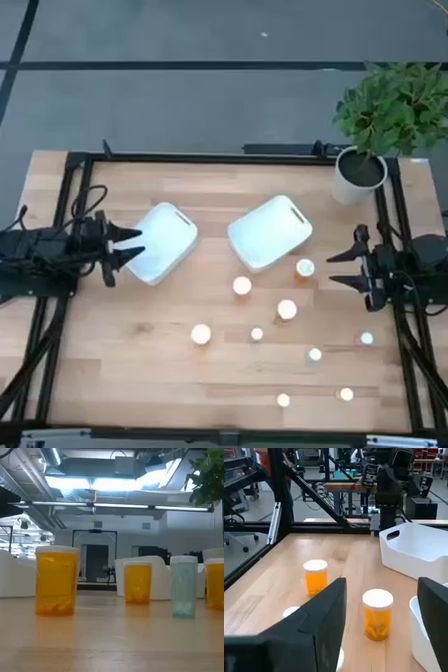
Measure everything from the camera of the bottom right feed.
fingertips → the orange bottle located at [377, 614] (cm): 21.9
